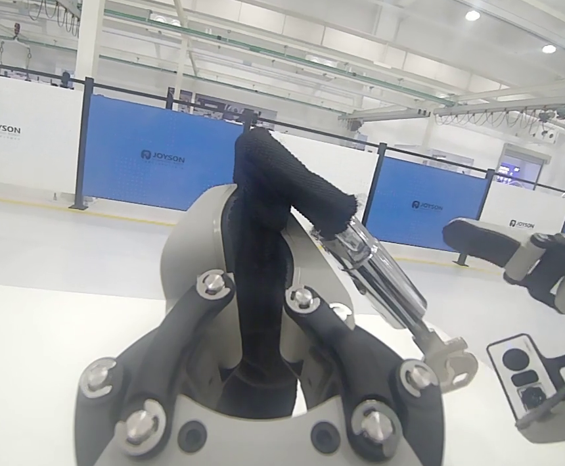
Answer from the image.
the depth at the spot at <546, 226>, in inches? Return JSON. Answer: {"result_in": 146}
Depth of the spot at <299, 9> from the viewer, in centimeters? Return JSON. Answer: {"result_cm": 436}
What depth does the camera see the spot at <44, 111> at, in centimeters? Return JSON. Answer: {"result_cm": 252}
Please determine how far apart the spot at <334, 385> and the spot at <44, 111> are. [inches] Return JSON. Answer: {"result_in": 134}
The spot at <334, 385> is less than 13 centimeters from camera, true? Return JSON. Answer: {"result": true}
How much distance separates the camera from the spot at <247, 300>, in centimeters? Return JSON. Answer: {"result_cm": 11}
